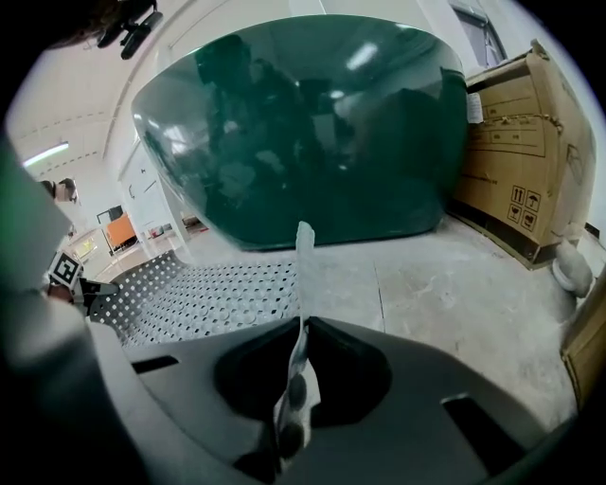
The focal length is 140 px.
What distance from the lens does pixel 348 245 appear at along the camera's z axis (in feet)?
1.277

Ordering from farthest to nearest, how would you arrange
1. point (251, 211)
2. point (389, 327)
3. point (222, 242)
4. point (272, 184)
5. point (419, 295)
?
point (222, 242), point (251, 211), point (272, 184), point (419, 295), point (389, 327)

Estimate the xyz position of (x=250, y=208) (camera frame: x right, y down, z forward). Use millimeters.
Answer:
(-143, -98, 358)

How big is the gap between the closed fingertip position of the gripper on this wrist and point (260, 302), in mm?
171

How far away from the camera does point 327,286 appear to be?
272 mm

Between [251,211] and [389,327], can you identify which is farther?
[251,211]

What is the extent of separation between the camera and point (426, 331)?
0.149 m

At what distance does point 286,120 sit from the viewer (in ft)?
0.753

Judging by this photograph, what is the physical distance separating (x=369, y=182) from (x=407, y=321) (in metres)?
0.280

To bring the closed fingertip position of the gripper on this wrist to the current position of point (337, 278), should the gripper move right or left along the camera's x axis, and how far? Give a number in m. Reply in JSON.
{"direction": "right", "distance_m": 0.074}

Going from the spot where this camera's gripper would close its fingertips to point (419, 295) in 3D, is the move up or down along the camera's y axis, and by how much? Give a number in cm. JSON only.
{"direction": "down", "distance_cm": 3.3}

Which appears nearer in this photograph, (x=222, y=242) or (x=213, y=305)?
(x=213, y=305)

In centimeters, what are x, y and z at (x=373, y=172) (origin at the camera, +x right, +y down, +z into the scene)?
(15.0, -16.0, 27.6)

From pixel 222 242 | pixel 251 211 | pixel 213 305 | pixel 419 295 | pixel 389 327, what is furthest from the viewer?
pixel 222 242

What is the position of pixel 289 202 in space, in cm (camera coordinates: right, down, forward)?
(-3.7, -10.5, 33.6)

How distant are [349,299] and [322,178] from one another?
251 mm

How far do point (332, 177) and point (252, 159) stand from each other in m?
0.184

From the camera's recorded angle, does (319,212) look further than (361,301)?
Yes

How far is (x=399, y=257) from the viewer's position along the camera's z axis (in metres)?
0.304

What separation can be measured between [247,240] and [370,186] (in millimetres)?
373

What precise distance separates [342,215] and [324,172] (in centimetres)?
11.2

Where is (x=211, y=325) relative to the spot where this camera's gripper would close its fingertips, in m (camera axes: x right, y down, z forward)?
(-0.162, 0.092, 0.109)

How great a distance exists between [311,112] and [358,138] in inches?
4.17

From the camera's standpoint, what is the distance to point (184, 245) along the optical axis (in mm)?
719

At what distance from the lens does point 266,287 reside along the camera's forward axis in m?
0.285

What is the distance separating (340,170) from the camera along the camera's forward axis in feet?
0.923

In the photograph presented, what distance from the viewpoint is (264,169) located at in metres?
0.293
